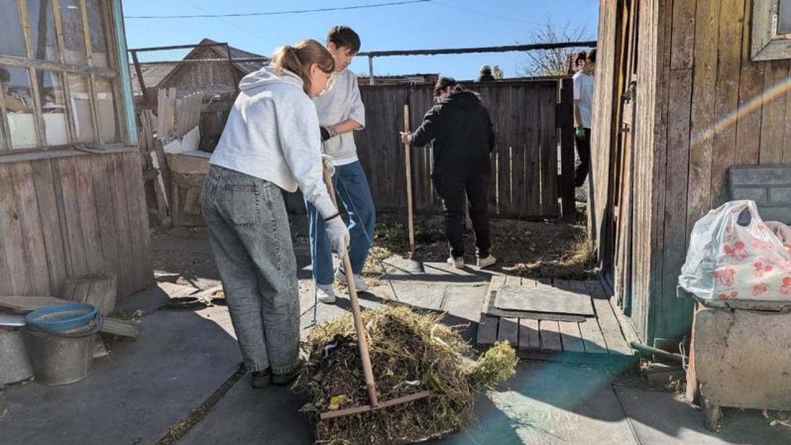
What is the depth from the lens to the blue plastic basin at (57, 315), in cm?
321.7
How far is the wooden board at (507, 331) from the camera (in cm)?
357.0
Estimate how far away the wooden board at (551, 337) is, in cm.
348.1
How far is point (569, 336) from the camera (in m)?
3.459
